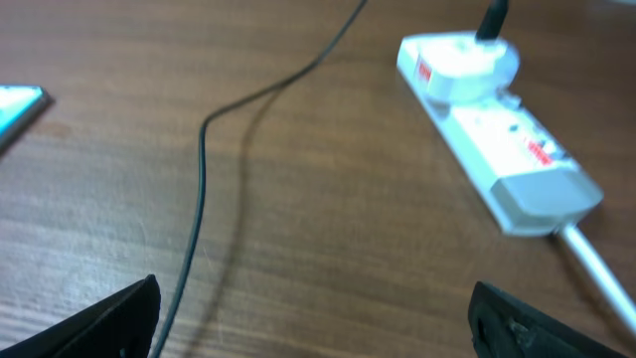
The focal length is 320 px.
Is the fingertip distance to the phone near (25, 99) shorter than 40 cm?
1: No
2: Yes
=> 2
